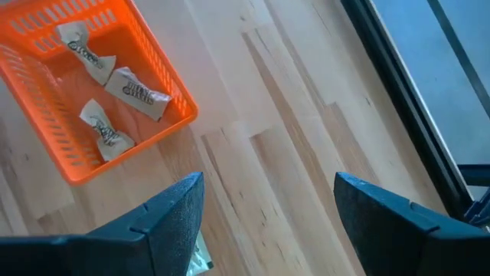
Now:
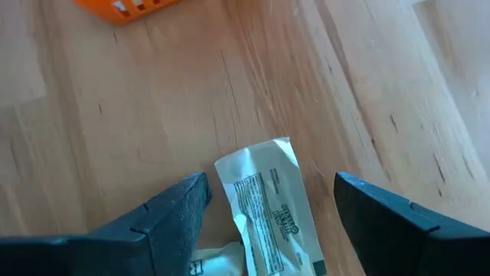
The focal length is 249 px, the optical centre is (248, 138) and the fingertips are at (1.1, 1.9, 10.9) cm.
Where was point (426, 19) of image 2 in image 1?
[256, 144]
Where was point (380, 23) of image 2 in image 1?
[233, 148]
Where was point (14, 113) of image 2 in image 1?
[59, 213]
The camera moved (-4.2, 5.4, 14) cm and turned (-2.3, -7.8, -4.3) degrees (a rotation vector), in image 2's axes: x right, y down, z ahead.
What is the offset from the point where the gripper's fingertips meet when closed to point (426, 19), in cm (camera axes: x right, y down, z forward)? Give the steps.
In image 1: (256, 144)
Lens distortion: small
Corrected for the turn = (256, 144) rotated by (2.3, 7.8, 4.3) degrees = (290, 136)
Disparity in x = 290 - 426 = -136 px
Pixels from centre = 290 - 248 = 42 px
Depth = (focal length * move right - pixels from centre * move ahead) / disparity = (249 * (-4.2) - 42 * 14) / (-136) = (-1045.8 - 588) / (-136) = -1633.8 / (-136) = 12.0 cm
Right of the camera ≈ 8.7 cm
Down from the camera ≈ -5.9 cm
Offset = (right, down, depth) - fingertips = (8.7, -5.9, 12.0) - (1.1, 1.9, 10.9) = (7.6, -7.8, 1.1) cm
Is that point where the fingertips would close? no
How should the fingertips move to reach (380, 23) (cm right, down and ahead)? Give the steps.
In image 1: (233, 148)
Lens distortion: small
Corrected for the turn = (233, 148) rotated by (2.3, 7.8, 4.3) degrees = (267, 138)
Disparity in y = 138 - 23 = 115 px
Pixels from centre = 138 - 138 = 0 px
Depth = (focal length * move down - pixels from centre * move ahead) / disparity = (249 * 5.4 - 0 * 14) / 115 = (1344.6 - 0) / 115 = 1344.6 / 115 = 11.7 cm
Right of the camera = (x - centre x) * depth / focal length = (380 - 248) * 11.7 / 249 = 6.2 cm
Down from the camera = (y - centre y) * depth / focal length = (23 - 138) * 11.7 / 249 = -5.4 cm
Offset = (right, down, depth) - fingertips = (6.2, -5.4, 11.7) - (1.1, 1.9, 10.9) = (5.1, -7.3, 0.8) cm
Is that point where the fingertips would close? no
